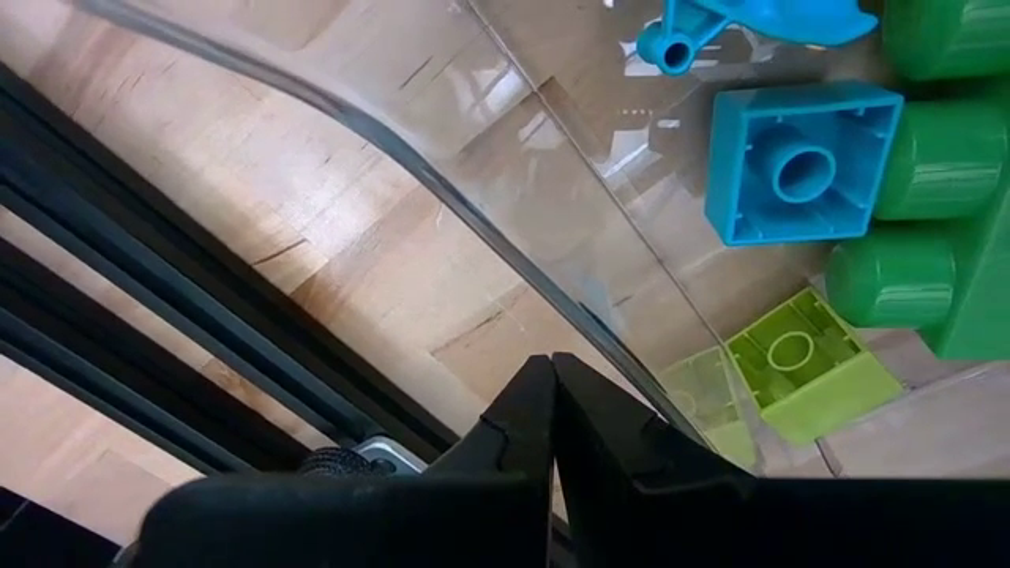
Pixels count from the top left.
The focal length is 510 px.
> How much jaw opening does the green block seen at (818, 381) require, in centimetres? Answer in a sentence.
Side to side, the width of the green block seen at (818, 381) is about 3.4 cm.
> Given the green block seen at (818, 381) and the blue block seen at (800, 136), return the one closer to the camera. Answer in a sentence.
Weighing the green block seen at (818, 381) against the blue block seen at (800, 136) for camera distance, the nearer is the blue block.
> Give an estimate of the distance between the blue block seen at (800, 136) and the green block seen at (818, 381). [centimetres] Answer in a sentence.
Measured in 3D, the distance from the blue block seen at (800, 136) to the green block seen at (818, 381) is 7.4 cm.
